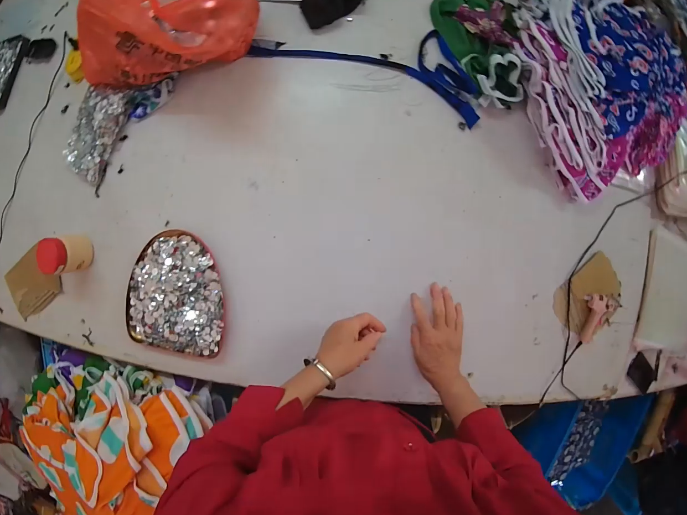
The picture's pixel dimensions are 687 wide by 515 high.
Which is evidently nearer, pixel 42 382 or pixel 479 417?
pixel 479 417

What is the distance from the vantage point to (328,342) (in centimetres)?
45.5

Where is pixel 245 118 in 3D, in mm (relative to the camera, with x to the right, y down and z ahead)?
(-158, -233, 519)

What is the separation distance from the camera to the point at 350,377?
579mm

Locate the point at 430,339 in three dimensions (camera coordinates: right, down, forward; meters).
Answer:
(0.141, 0.129, 0.522)

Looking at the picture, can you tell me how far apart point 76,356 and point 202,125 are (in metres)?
0.609

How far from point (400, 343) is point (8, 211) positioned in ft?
2.933

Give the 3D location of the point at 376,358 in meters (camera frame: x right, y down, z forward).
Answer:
(0.060, 0.175, 0.573)

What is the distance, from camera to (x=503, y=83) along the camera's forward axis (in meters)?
0.510

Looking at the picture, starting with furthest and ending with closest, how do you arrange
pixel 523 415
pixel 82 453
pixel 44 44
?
pixel 523 415, pixel 44 44, pixel 82 453

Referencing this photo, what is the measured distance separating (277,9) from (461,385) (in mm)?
704

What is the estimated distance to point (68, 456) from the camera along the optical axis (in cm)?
36.5

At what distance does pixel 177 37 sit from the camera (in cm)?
36.1

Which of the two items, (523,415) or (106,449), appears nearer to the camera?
(106,449)

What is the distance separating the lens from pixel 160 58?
382 millimetres

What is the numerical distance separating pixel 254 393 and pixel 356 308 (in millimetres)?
224

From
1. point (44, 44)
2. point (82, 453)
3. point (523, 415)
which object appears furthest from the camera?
point (523, 415)

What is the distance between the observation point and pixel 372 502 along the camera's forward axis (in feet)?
0.616

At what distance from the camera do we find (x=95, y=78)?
419mm

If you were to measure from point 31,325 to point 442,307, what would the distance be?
0.859 metres

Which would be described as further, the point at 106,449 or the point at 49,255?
the point at 49,255

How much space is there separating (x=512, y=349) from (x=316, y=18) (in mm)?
704

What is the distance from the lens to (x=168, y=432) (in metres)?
0.420
